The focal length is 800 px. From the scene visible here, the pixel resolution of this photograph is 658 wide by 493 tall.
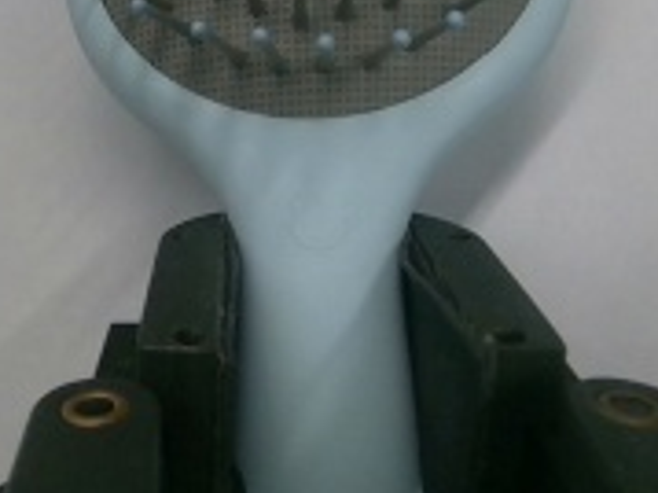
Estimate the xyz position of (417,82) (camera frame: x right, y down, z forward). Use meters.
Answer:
(0.010, -0.019, 0.092)

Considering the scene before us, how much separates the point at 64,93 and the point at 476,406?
0.089 m

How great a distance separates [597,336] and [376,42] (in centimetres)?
5.5

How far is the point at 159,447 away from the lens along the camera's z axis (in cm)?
6.4

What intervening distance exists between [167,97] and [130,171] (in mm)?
35

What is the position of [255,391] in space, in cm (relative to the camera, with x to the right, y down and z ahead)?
(-0.8, 1.6, 8.6)

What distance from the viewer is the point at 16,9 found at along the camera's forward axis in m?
0.135

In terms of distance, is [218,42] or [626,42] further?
[626,42]

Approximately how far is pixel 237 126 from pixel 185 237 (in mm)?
14

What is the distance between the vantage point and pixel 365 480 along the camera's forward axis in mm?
85

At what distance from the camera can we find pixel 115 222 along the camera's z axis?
0.122 metres

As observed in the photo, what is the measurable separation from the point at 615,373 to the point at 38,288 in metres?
0.085

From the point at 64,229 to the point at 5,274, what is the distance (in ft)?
0.037

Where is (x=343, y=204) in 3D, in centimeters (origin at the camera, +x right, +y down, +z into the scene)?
(0.1, -0.5, 9.1)

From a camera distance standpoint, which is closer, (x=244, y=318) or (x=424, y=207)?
(x=244, y=318)

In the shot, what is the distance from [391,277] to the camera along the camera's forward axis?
0.296 ft

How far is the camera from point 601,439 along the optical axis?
0.218ft

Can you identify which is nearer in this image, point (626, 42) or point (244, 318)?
point (244, 318)

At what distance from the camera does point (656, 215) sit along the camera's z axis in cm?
12.4

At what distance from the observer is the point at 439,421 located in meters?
0.083

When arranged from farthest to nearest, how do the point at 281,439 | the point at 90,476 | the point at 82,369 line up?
the point at 82,369 > the point at 281,439 > the point at 90,476

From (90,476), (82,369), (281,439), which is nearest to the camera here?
(90,476)

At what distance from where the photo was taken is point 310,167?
91mm
